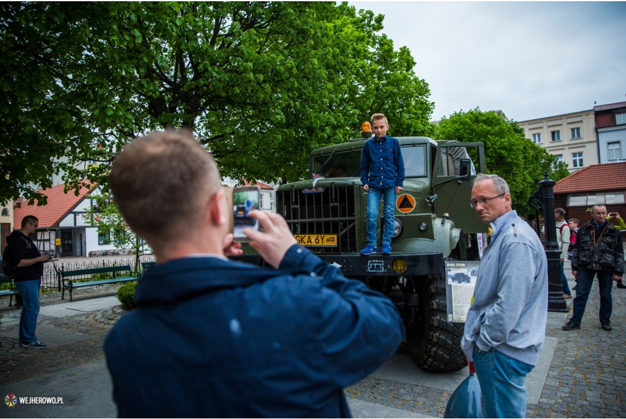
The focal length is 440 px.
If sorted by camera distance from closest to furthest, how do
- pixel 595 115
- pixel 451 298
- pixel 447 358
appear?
1. pixel 451 298
2. pixel 447 358
3. pixel 595 115

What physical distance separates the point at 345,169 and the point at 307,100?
3143 mm

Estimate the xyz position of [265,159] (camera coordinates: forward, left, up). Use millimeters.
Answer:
(9953, 1090, 1139)

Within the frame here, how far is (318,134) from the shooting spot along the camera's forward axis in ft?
31.0

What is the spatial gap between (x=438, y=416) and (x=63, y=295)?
1088 centimetres

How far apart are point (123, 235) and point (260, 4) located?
33.4ft

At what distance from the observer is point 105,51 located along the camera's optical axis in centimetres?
572

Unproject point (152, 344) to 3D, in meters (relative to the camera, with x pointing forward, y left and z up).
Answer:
(0.98, 0.36, -0.30)

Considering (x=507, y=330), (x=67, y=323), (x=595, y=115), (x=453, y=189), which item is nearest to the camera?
(x=507, y=330)

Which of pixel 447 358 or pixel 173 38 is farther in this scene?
pixel 173 38

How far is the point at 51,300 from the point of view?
37.1ft

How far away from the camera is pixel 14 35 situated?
505 centimetres

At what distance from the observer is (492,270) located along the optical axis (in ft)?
8.06

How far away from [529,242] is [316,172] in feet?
16.6

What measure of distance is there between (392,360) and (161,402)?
4.93 meters

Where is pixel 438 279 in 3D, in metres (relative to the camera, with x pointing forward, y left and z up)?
(4.82, -1.38, -0.77)

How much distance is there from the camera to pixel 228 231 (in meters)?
1.14

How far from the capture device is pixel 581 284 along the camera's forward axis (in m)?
6.66

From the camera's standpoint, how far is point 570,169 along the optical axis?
49.3 meters

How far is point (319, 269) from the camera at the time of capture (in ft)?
3.86

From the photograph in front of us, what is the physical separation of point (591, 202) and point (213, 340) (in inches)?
1453
